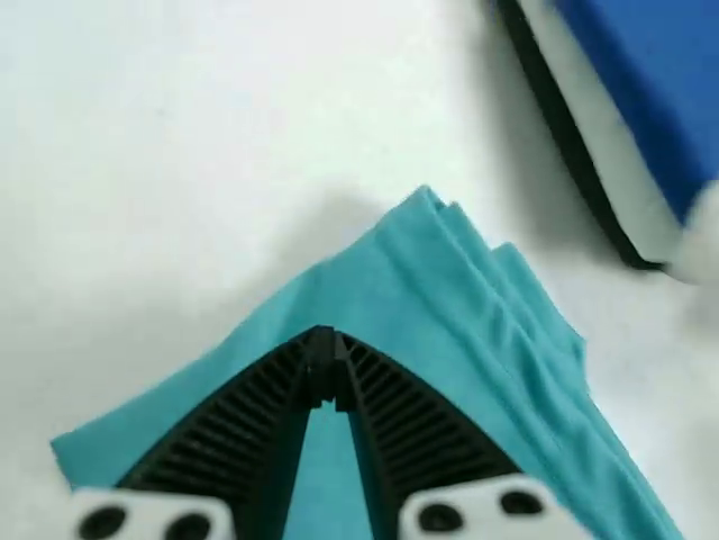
Would you say point x=342, y=498 is behind point x=219, y=429, depth-wise, from the camera's view?
(A) Yes (B) No
A

Point x=334, y=224 and point x=110, y=521: which of them is farther from the lens?
(A) point x=334, y=224 (B) point x=110, y=521
A

I'd like to know the distance between point x=342, y=498 and the teal shirt at pixel x=448, y=305.
(A) 3.2 inches (B) 5.0 inches
A

